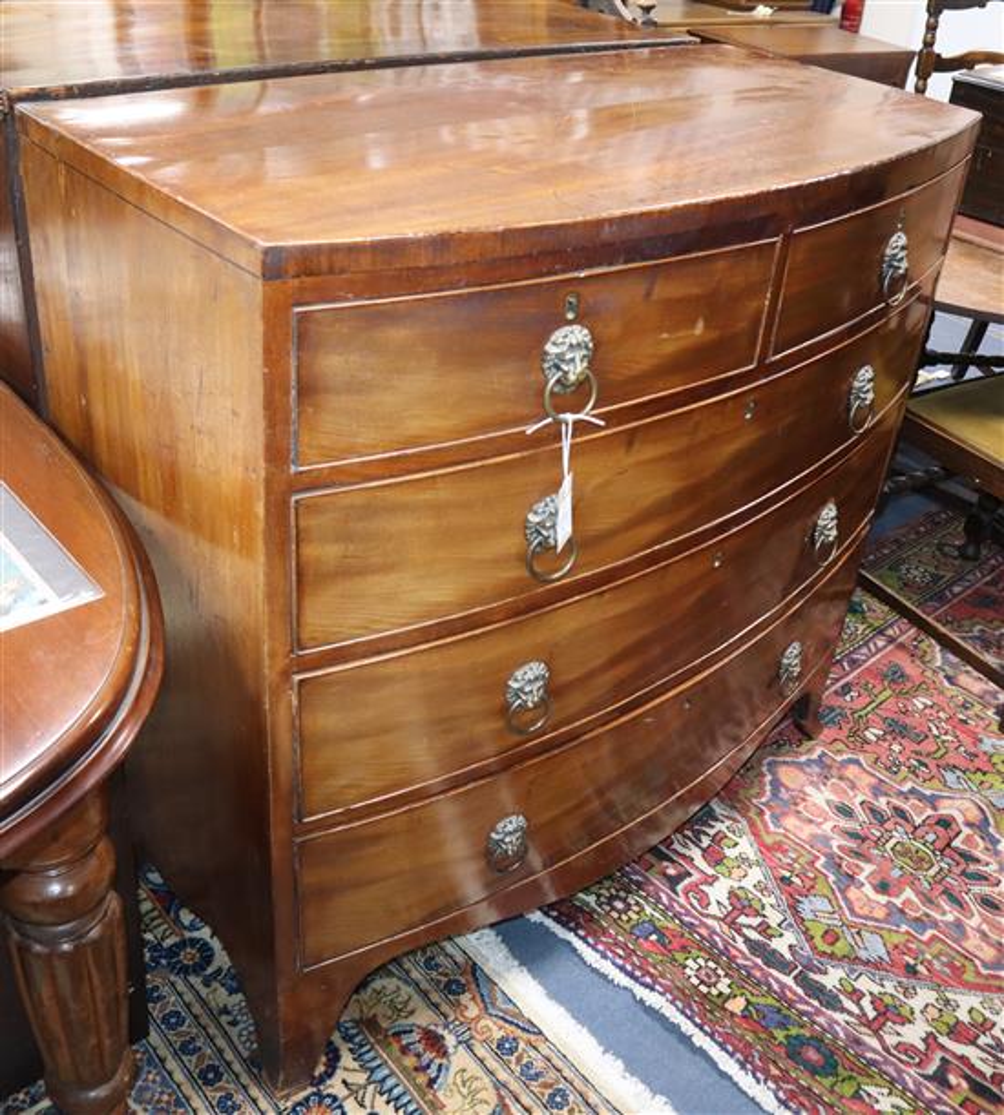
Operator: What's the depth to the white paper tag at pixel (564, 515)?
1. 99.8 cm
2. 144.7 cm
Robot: 2
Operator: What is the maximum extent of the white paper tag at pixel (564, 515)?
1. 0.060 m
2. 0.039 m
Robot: 1
